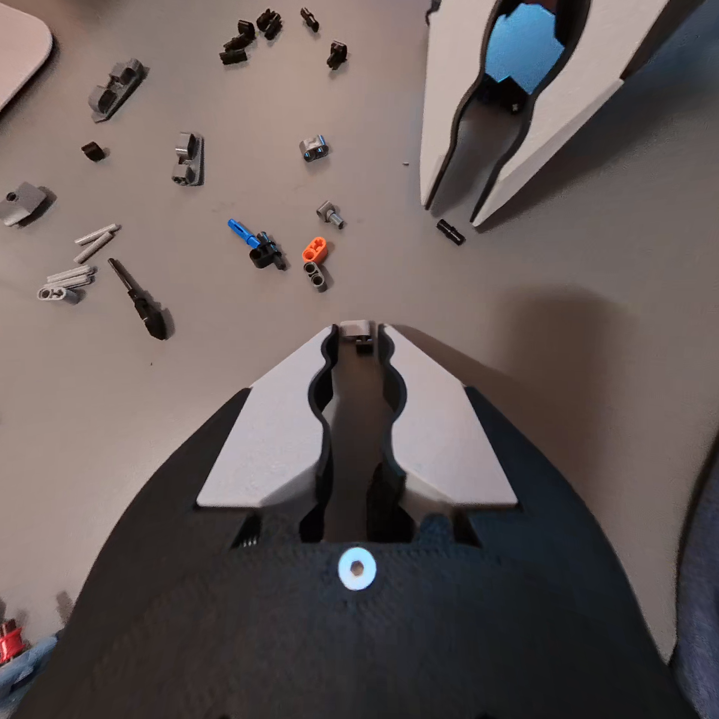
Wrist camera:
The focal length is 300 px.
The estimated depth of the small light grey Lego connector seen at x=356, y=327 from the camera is 15.1 cm.
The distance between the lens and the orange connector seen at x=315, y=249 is 16.0 cm.
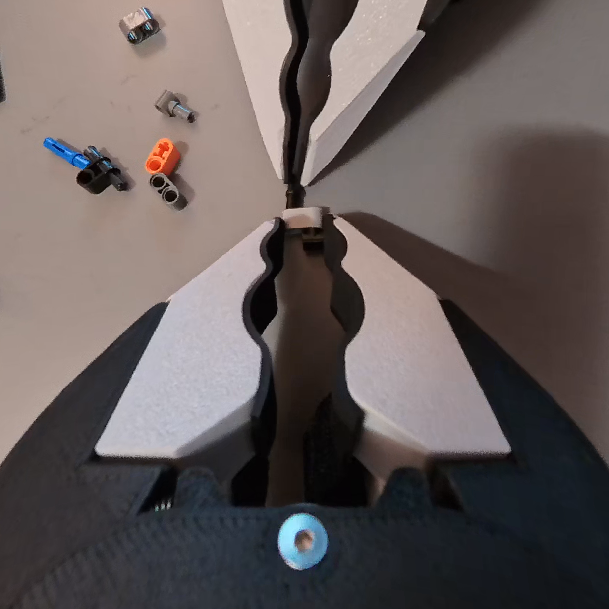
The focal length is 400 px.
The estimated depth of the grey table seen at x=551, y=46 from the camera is 15.1 cm.
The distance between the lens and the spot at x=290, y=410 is 14.6 cm.
